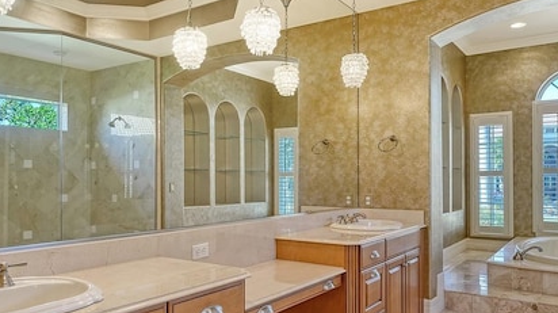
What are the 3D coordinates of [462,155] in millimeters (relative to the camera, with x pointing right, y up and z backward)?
(2611, 5, -6311)

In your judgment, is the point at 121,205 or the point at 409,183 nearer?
the point at 121,205

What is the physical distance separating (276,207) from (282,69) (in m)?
1.10

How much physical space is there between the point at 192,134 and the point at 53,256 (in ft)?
3.46

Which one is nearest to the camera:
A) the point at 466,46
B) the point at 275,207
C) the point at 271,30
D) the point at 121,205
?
the point at 121,205

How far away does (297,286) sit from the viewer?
2.31 m

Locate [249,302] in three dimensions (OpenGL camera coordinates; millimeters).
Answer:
(-136, -685, -1990)

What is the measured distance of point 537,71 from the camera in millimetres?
6087

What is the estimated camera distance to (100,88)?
2.10 metres

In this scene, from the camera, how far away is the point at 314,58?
13.2 ft

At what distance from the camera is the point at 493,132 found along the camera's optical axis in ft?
20.7

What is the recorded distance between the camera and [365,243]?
284 cm

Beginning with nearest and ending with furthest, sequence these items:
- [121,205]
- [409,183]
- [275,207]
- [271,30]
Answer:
[121,205]
[271,30]
[275,207]
[409,183]

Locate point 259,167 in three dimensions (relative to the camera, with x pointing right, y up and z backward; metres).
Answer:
(-0.14, -0.08, -3.17)

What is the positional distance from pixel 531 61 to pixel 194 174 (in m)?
5.48

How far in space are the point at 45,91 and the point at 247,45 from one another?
1.28 m

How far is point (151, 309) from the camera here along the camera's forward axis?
4.65ft

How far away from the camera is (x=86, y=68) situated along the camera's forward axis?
80.7 inches

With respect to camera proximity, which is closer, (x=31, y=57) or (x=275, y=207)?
(x=31, y=57)

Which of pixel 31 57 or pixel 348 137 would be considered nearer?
pixel 31 57

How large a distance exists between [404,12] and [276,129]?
161 centimetres

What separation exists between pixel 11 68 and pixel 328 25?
290 centimetres

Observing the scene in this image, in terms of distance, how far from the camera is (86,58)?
2056 mm
